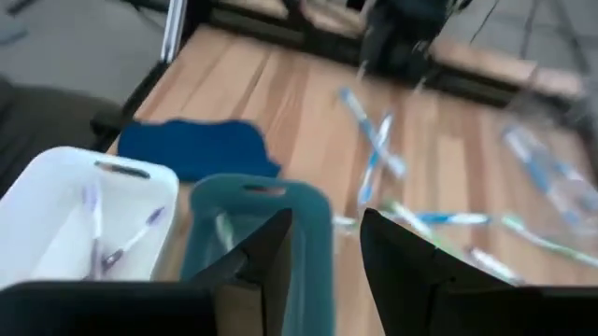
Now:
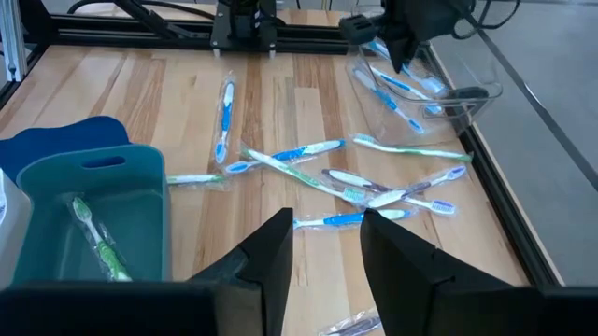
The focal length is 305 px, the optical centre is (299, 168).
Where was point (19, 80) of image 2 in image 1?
[169, 62]
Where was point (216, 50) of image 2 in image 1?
[361, 70]
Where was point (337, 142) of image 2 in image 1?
[484, 217]
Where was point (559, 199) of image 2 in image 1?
out of view
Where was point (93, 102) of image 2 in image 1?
[235, 102]
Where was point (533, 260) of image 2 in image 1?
out of view
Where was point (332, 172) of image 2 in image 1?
[475, 251]
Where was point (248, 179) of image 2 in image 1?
hidden
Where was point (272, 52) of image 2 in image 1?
[419, 86]
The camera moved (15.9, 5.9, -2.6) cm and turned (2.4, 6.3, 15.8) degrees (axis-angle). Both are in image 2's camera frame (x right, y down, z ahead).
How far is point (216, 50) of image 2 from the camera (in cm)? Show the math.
Match in image 1: (361, 70)
Lens distortion: small
With the camera's turn undone = (361, 70) rotated by (-2.4, -6.3, -15.8) degrees = (300, 77)
Parallax in x = 300 - 216 = 84 px
Pixels from centre = 300 - 299 = 1 px
Depth = (focal length × move right - pixels from centre × move ahead) / parallax = (305 × 15.9 - 1 × (-2.6)) / 84 = (4849.5 - (-2.6)) / 84 = 4852.1 / 84 = 57.8 cm
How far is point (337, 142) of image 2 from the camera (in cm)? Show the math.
Match in image 1: (484, 217)
Lens distortion: small
With the camera's turn undone = (484, 217) rotated by (-2.4, -6.3, -15.8) degrees = (449, 182)
Parallax in x = 449 - 337 = 112 px
Pixels from centre = 449 - 299 = 150 px
Depth = (focal length × move right - pixels from centre × move ahead) / parallax = (305 × 15.9 - 150 × (-2.6)) / 112 = (4849.5 - (-390)) / 112 = 5239.5 / 112 = 46.8 cm
